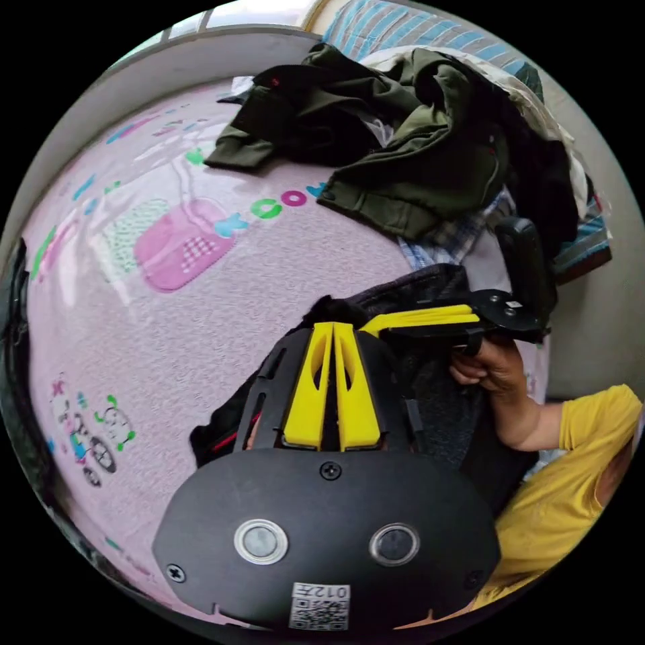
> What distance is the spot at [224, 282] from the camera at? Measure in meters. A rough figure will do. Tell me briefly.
The spot at [224, 282] sits 0.16 m from the camera.
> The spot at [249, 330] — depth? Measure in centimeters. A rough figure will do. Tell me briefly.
From the lens, the spot at [249, 330] is about 16 cm away.
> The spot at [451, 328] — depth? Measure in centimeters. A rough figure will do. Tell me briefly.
The spot at [451, 328] sits 13 cm from the camera.
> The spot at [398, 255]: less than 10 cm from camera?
no
